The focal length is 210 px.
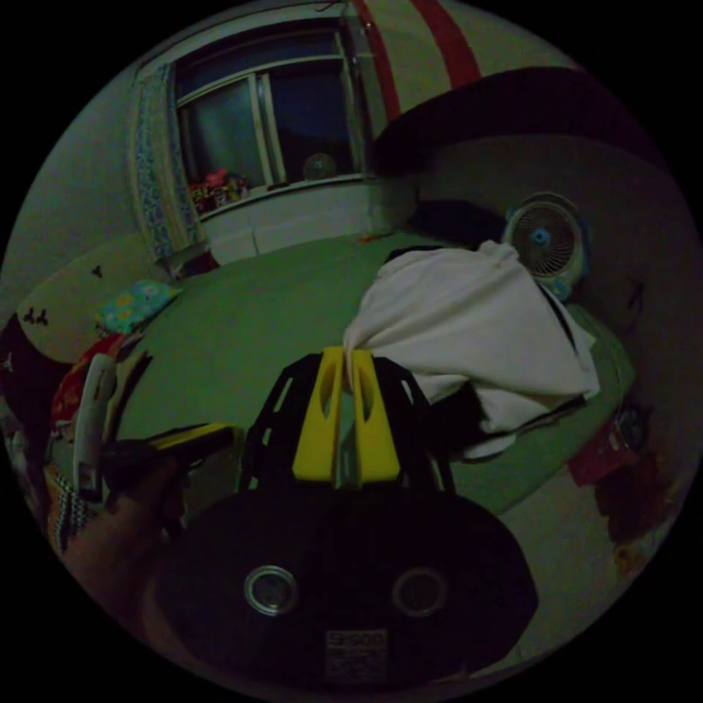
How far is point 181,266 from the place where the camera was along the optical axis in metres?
1.286

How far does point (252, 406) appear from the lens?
0.314 metres

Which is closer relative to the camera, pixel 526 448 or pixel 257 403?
pixel 526 448

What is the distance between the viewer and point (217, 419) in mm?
298

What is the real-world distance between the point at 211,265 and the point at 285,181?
918 mm

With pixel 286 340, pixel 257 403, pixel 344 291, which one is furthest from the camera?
pixel 344 291

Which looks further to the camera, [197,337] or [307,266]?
[307,266]

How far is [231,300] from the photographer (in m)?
0.703

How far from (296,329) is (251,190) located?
1.722 m

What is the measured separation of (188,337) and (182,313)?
1.125 feet

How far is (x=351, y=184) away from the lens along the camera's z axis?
1.270m

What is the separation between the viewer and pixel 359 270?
28.81 inches

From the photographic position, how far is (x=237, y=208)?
119.2cm

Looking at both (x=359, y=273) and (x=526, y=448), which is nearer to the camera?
(x=526, y=448)

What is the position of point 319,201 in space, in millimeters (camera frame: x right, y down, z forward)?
(-282, -1230, 1307)

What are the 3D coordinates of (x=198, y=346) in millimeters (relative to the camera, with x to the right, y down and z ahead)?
(-448, -40, 488)

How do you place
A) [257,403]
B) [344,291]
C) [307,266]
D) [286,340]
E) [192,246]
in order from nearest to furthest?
[257,403], [286,340], [344,291], [307,266], [192,246]

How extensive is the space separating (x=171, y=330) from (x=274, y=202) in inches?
49.79

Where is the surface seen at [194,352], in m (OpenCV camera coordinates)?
(-0.445, -0.020, 0.466)

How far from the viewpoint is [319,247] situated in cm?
117.5

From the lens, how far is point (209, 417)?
11.88 inches

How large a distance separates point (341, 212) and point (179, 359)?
5.039 ft

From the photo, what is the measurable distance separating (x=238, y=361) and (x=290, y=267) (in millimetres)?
662
